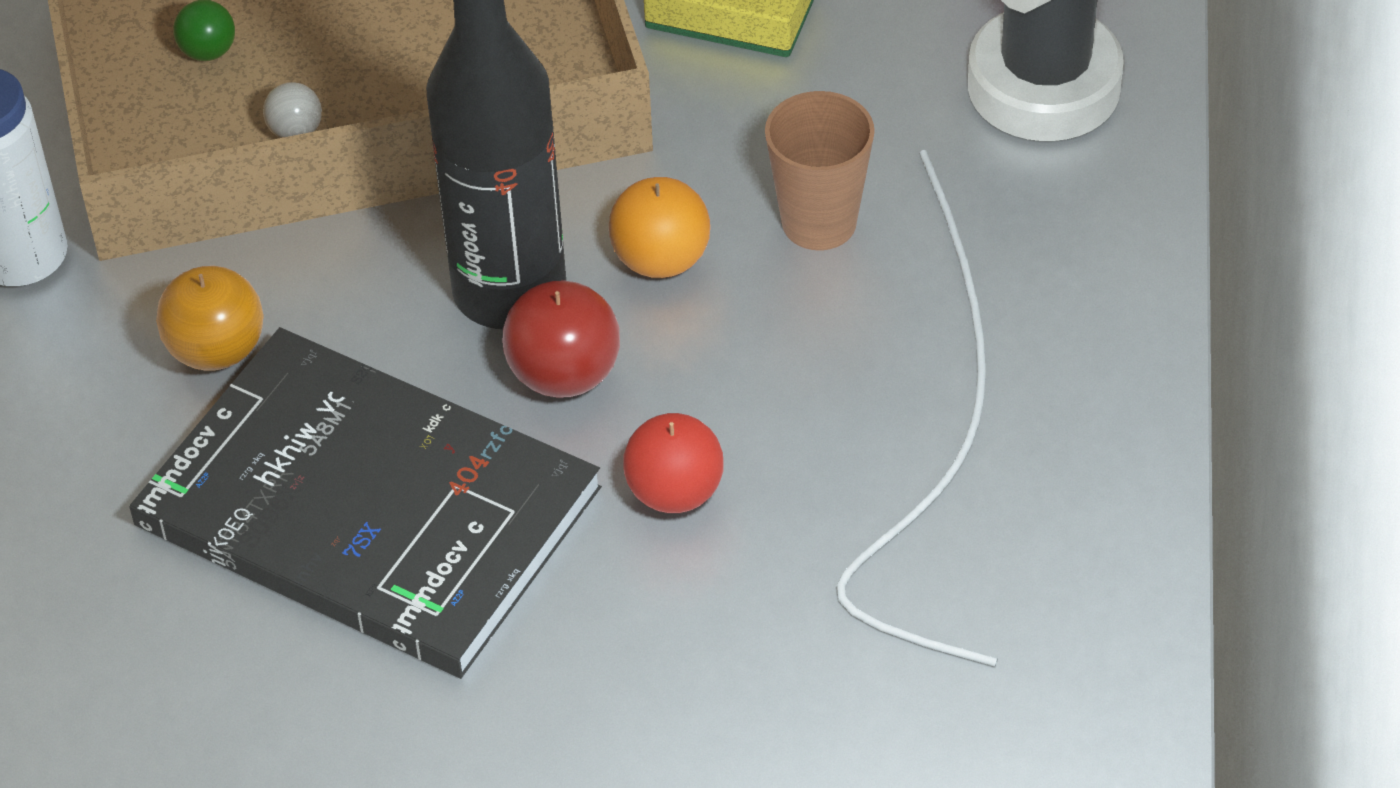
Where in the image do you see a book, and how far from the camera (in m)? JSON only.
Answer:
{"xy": [368, 500], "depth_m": 1.993}

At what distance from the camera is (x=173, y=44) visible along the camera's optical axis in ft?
7.464

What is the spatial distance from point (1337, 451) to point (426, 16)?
2.510ft

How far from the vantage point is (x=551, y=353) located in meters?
2.017

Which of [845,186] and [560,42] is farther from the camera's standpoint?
[560,42]

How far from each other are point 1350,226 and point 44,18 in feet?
3.166

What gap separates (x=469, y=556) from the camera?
1.964m

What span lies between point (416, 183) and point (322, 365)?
0.171 m

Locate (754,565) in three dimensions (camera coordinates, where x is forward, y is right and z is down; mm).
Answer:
(1979, 33, 105)

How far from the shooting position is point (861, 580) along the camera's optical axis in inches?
77.55

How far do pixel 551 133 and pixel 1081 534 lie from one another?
0.412 m

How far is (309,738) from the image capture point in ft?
6.258

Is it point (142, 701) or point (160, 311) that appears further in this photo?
point (160, 311)

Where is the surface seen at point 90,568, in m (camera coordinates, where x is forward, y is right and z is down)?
(1.990, -0.376, 0.108)

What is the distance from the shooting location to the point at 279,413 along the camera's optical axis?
2.039m

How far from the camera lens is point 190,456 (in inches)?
79.47

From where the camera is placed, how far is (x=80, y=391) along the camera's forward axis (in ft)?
6.825

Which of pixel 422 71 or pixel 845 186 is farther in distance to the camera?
pixel 422 71
